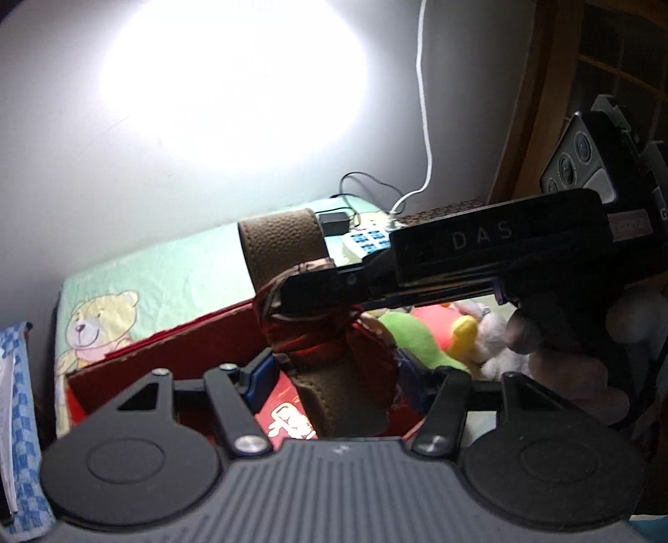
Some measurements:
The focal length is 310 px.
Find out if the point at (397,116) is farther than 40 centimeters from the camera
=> Yes.
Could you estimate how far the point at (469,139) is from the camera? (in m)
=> Roughly 1.073 meters.
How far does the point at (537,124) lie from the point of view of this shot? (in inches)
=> Depth: 47.4 inches.
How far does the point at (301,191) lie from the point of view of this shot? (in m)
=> That's 0.744 meters.
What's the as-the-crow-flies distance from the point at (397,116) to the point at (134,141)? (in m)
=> Looks like 0.678 meters.
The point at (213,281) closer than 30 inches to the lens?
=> Yes.
